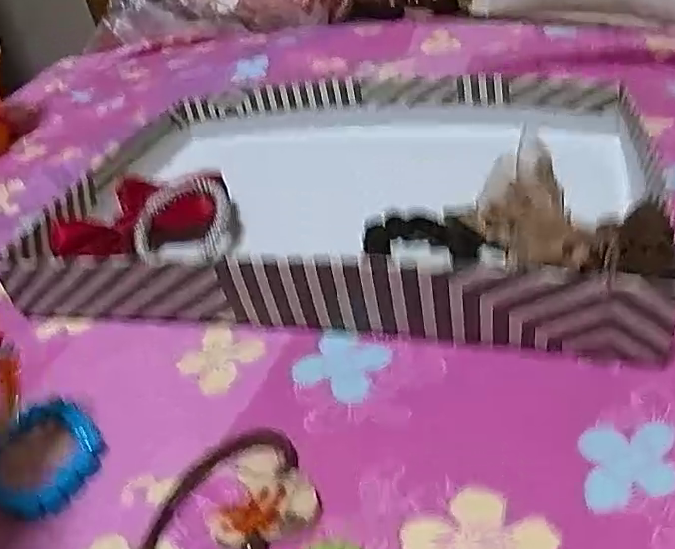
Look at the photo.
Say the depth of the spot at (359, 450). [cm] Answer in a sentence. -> In camera coordinates, the spot at (359, 450) has a depth of 20.1 cm.
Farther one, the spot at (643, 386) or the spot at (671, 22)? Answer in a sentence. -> When the spot at (643, 386) and the spot at (671, 22) are compared by camera distance, the farther is the spot at (671, 22).
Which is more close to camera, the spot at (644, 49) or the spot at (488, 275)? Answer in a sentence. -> Between the spot at (644, 49) and the spot at (488, 275), the lens is nearest to the spot at (488, 275).
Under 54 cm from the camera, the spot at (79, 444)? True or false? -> true
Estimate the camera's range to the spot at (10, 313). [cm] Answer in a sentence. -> The photo places the spot at (10, 313) at a depth of 32.7 cm.
